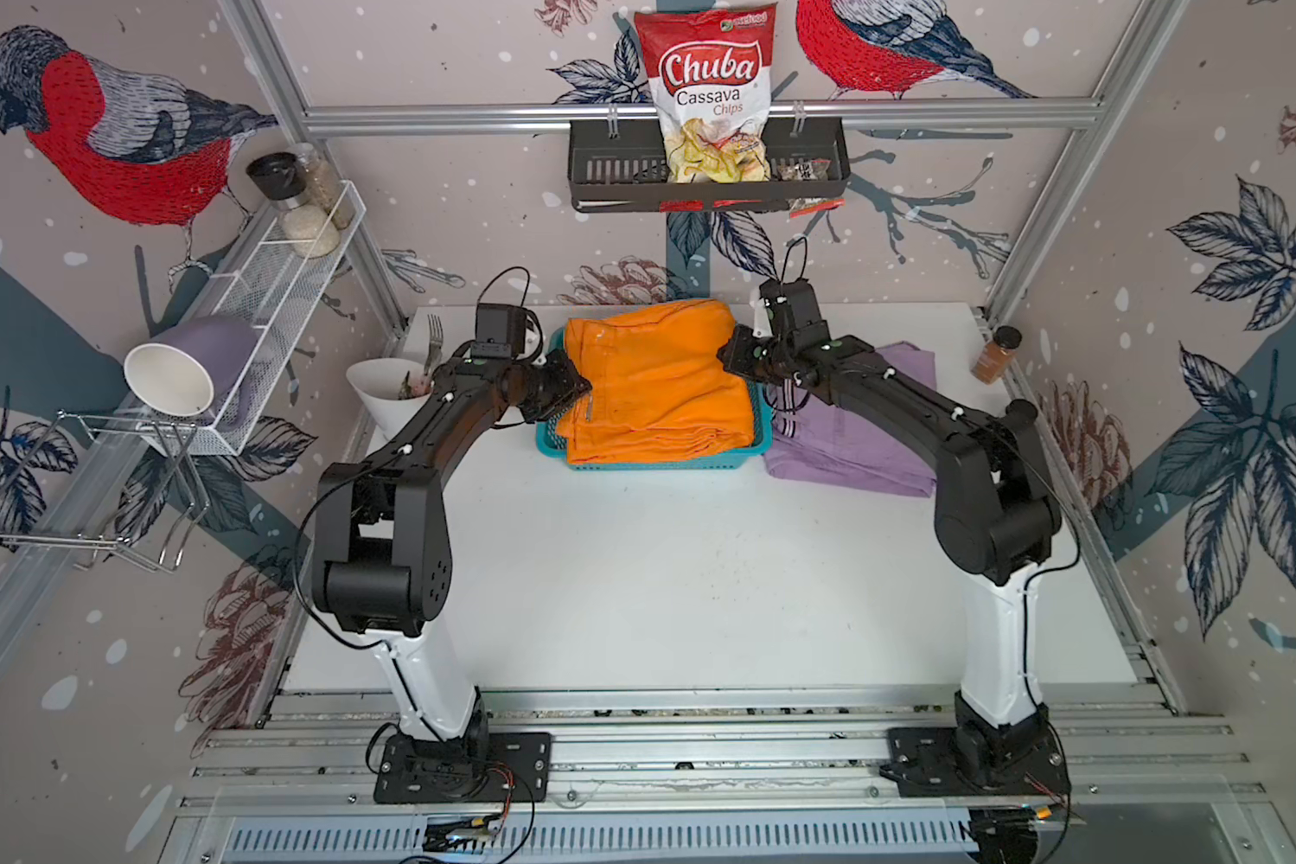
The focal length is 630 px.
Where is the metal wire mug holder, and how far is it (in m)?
(102, 485), 0.592 m
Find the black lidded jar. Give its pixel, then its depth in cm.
(279, 176), 79.4 cm
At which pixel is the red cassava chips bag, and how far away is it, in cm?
(708, 67), 81.5 cm
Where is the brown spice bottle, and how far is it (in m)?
(990, 366), 1.093 m
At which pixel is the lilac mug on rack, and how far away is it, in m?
(191, 368), 0.617 m
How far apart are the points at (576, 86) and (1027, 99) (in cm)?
69.2
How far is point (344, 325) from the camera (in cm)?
112.9
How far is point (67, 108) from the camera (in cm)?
61.3
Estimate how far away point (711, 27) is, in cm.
80.6
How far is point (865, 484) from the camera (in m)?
0.986
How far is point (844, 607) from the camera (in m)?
0.869
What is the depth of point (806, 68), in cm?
93.4
